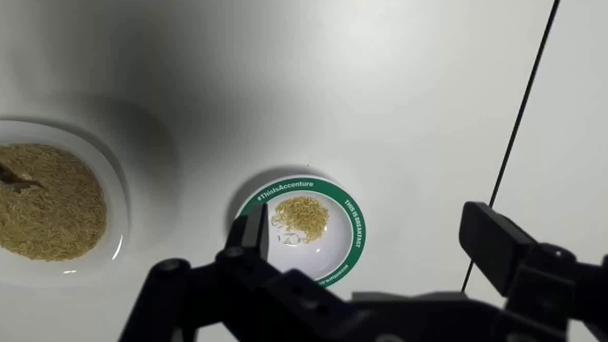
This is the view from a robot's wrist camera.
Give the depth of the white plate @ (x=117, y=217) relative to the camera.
Roughly 432 millimetres.
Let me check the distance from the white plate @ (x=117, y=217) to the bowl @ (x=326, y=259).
I'd say 271 millimetres.
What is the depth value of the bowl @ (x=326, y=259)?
That's 471 millimetres.
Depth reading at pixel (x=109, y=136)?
I'd estimate 412 millimetres.
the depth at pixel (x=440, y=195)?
487 millimetres, roughly.
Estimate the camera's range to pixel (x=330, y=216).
I'd say 462 millimetres.
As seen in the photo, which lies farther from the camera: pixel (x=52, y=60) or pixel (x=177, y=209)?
Looks like pixel (x=177, y=209).
